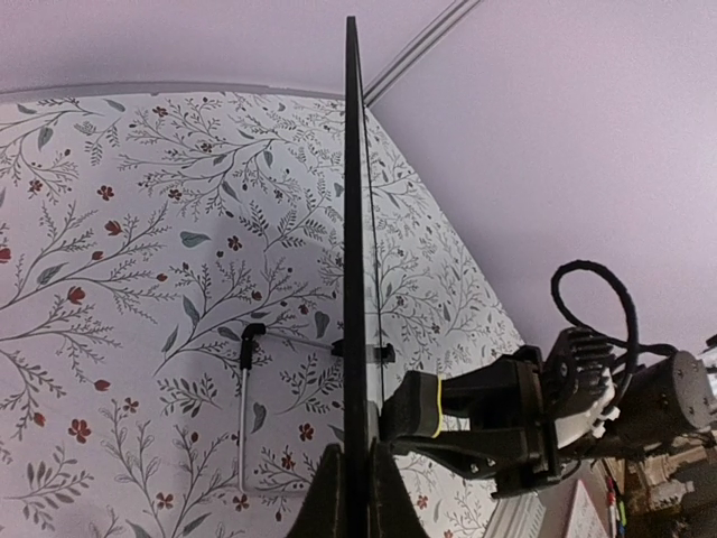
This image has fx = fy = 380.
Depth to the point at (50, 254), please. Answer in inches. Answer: Roughly 9.5 in
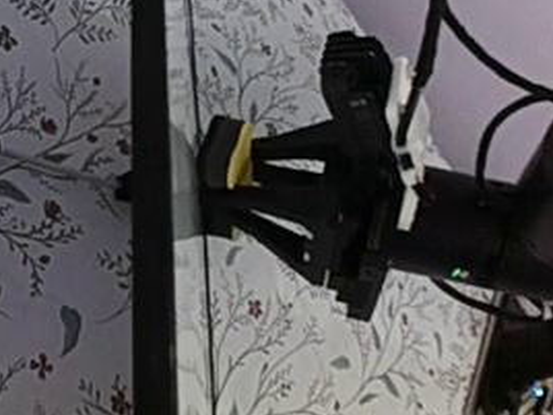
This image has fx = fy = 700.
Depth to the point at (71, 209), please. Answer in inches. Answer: Roughly 14.8 in
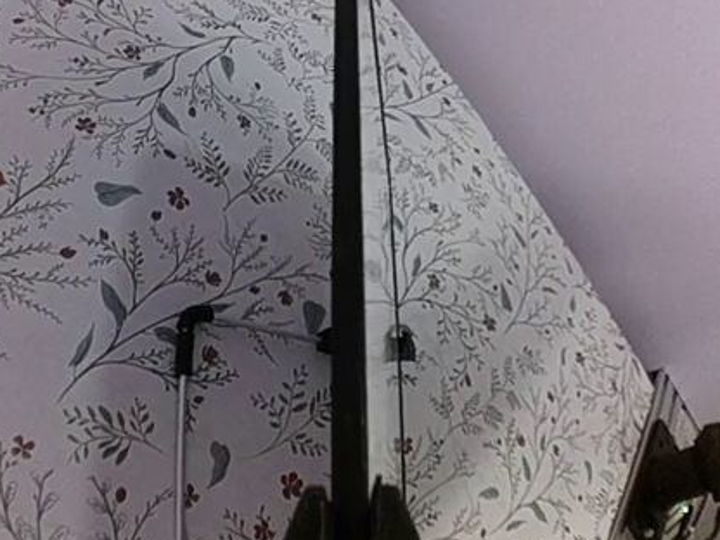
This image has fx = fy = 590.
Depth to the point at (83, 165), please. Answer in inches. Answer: Roughly 13.5 in
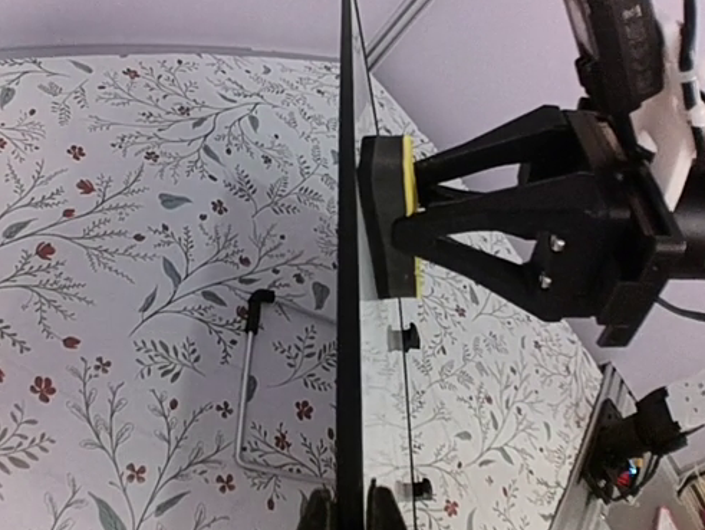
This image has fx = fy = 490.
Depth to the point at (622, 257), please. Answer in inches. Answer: Roughly 6.3 in
